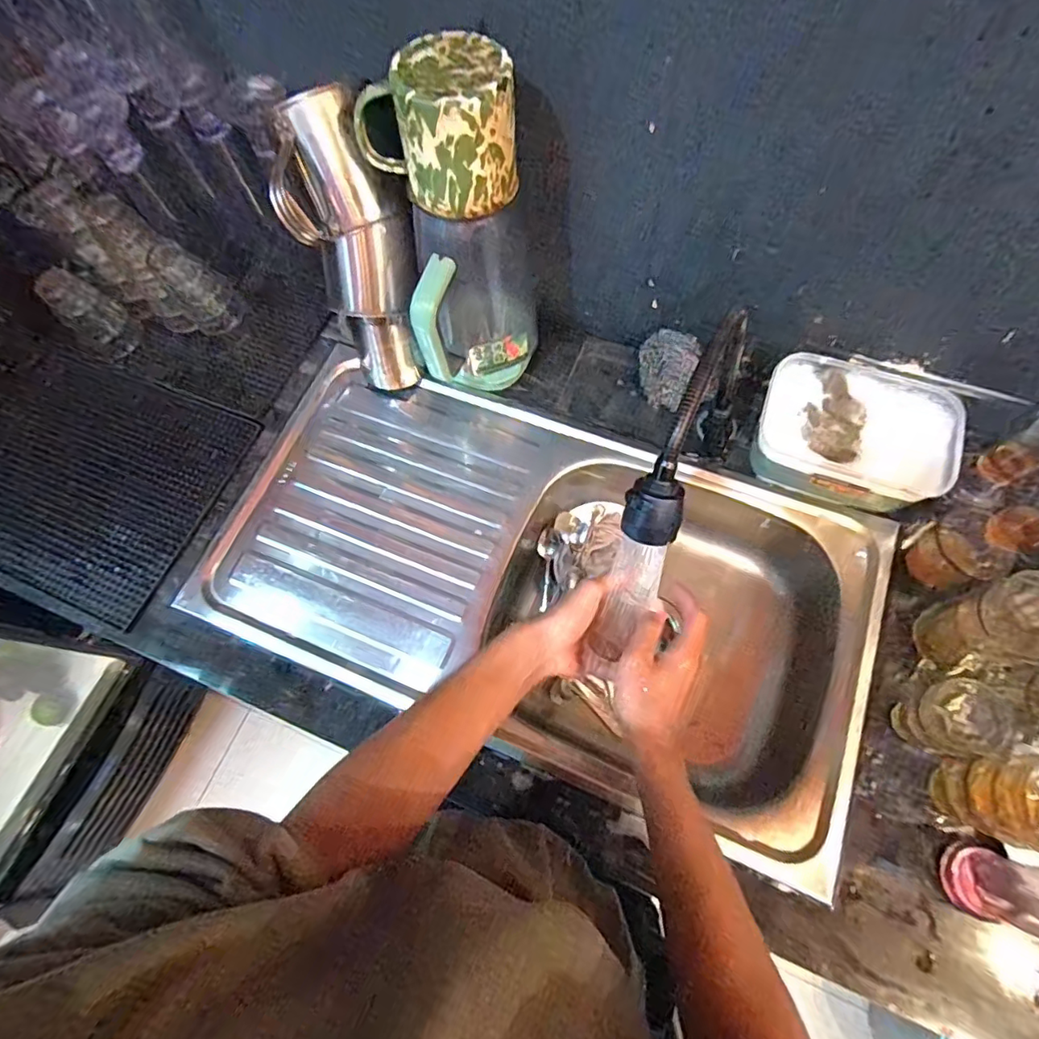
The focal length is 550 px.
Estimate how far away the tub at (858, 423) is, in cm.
63.2
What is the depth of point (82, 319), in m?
0.72
